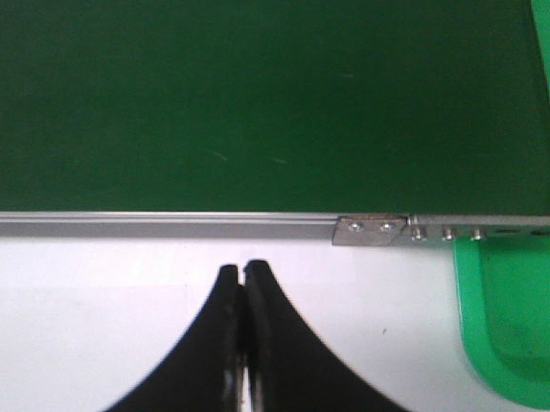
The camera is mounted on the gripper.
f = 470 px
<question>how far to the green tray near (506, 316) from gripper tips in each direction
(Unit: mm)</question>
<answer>Right: 152 mm, down: 107 mm and forward: 135 mm</answer>
